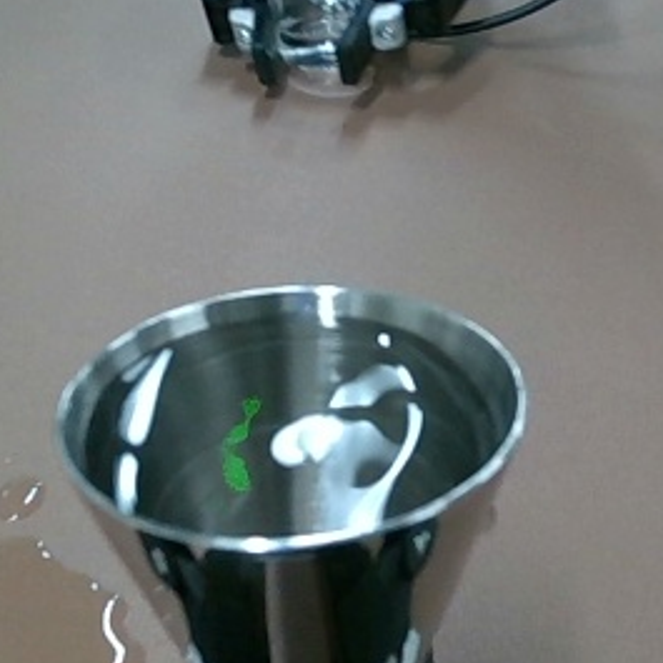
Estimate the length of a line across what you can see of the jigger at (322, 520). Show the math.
True span: about 4.2 cm
Endpoints: (161, 620), (524, 397)
Apparent span = sqrt((524 - 161)^2 + (620 - 397)^2) = 426 px
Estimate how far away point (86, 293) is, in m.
0.320
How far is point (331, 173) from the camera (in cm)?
39.3
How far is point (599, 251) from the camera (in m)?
0.359
